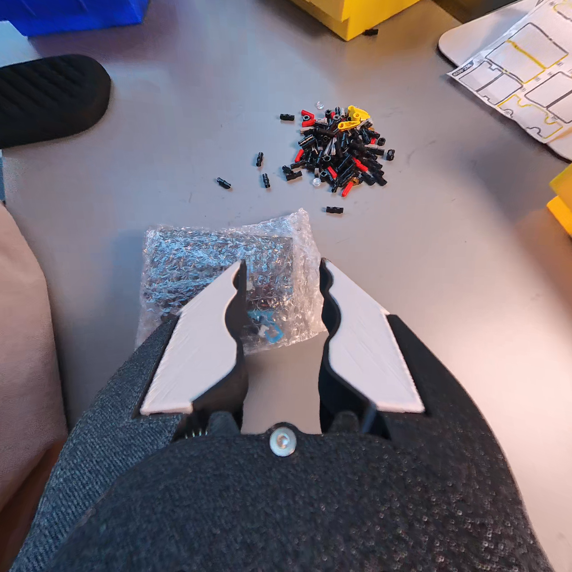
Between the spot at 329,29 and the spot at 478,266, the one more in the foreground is the spot at 478,266.
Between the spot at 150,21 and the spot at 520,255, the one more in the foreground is the spot at 520,255.
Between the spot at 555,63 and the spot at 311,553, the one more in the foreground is the spot at 311,553.
